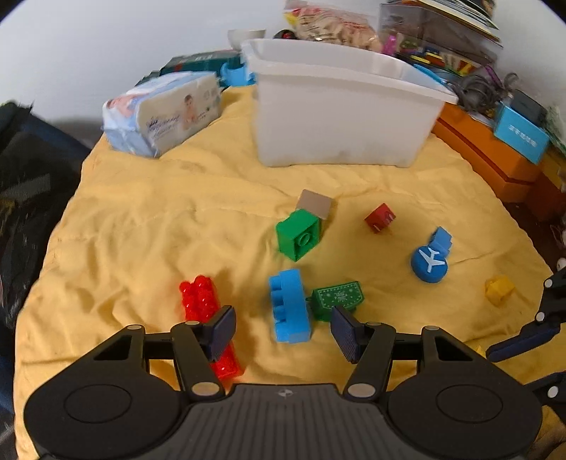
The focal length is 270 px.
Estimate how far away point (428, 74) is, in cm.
29.2
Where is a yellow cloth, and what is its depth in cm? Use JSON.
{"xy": [142, 225], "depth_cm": 23.3}
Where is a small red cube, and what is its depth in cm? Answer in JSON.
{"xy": [382, 216], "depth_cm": 24.6}
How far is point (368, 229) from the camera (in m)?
0.26
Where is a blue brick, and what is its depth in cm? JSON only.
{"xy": [292, 318], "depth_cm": 16.9}
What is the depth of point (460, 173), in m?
0.34
